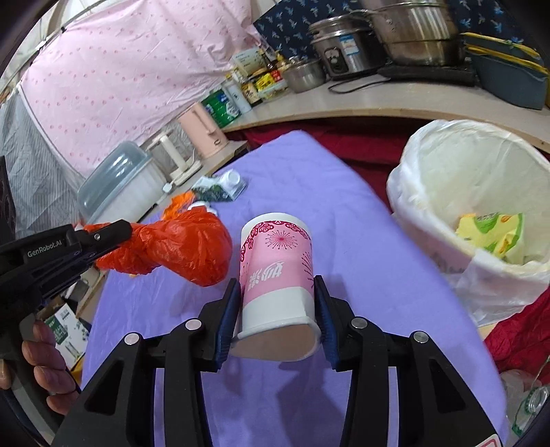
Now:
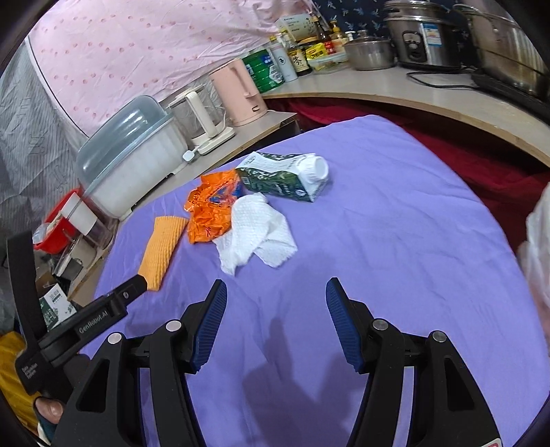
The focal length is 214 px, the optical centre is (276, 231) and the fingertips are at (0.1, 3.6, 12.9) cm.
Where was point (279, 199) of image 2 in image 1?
[216, 203]
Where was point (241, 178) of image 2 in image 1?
[195, 195]
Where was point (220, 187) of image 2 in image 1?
[184, 204]
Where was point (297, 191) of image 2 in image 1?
[223, 195]
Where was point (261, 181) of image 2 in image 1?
[204, 194]
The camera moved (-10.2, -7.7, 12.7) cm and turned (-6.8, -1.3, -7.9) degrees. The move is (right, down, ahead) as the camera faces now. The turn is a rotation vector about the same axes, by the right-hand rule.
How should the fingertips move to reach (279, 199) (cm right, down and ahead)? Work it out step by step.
In image 1: (216, 203)
Lens distortion: small
With the camera's turn undone = (216, 203) rotated by (6.8, 1.3, 7.9) degrees = (226, 169)
Parallax in x = 226 − 279 = -53 px
Pixels from centre = 226 − 276 = -50 px
Depth = (focal length × move right − pixels from centre × move ahead) ÷ parallax = (214 × (-10.2) − (-50) × 12.7) ÷ (-53) = (-2182.8 − (-635)) ÷ (-53) = -1547.8 ÷ (-53) = 29.2 cm
Right of the camera = (x − centre x) × depth ÷ focal length = (279 − 276) × 29.2 ÷ 214 = 0.4 cm
Down from the camera = (y − centre y) × depth ÷ focal length = (199 − 231) × 29.2 ÷ 214 = -4.4 cm
Offset = (right, down, depth) − fingertips = (0.4, -4.4, 29.2) − (0.1, 3.6, 12.9) = (0.3, -8.0, 16.3) cm
Is that point where the fingertips would close? no
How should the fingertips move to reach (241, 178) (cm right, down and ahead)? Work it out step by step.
In image 1: (195, 195)
Lens distortion: too large to triangulate
Depth ≈ 31.2 cm
Right of the camera ≈ -5.3 cm
Down from the camera ≈ -7.9 cm
Offset = (right, down, depth) − fingertips = (-5.3, -7.9, 31.2) − (0.1, 3.6, 12.9) = (-5.4, -11.5, 18.3) cm
Is that point where the fingertips would close? no
